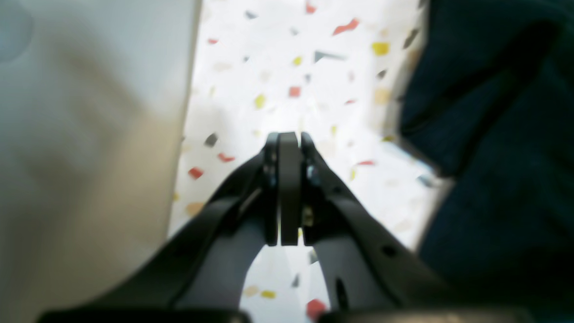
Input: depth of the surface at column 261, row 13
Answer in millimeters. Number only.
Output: 201
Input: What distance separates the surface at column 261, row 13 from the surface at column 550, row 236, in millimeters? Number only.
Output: 233
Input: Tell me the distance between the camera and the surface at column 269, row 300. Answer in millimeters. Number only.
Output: 171
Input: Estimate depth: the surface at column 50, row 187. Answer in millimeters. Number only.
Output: 212
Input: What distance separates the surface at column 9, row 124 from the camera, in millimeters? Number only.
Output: 225
